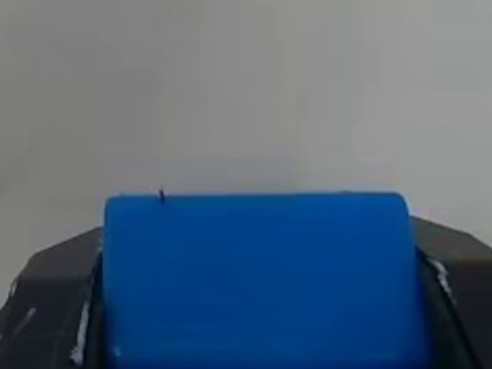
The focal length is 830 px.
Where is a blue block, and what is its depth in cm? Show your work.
Position in the image: (266, 321)
Edges: (108, 344), (426, 340)
Apparent size = sqrt((426 - 108)**2 + (344 - 340)**2) = 318 px
Actual size ~ 2.8 cm
Distance from the camera = focal length * actual size / apparent size = 830 * 2.8 / 318 = 7.3 cm
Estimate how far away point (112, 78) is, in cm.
12.3
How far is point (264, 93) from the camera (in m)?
0.116
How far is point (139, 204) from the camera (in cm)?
8.1
